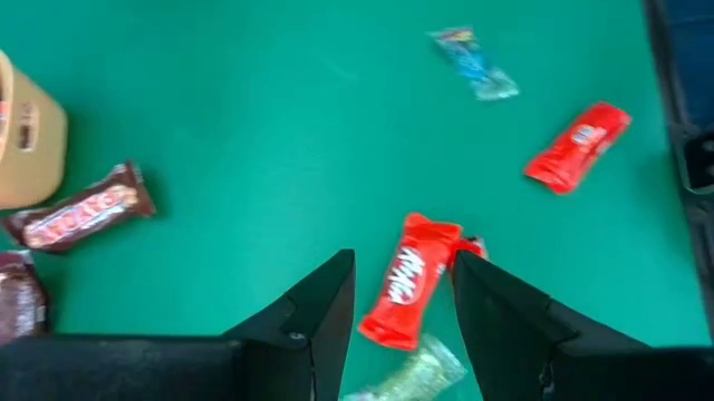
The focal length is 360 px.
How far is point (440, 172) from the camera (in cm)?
27.7
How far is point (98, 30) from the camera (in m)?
0.300
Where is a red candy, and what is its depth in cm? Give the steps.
Location: (559, 167)
Opposite edges: (564, 132), (594, 161)
Size in pixels = sqrt((594 - 564)**2 + (161 - 132)**2) = 42 px
True size ~ 3.0 cm
Depth = focal length * true size / size in pixels = 360 * 3.0 / 42 = 25.7 cm
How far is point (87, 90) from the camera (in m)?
0.288
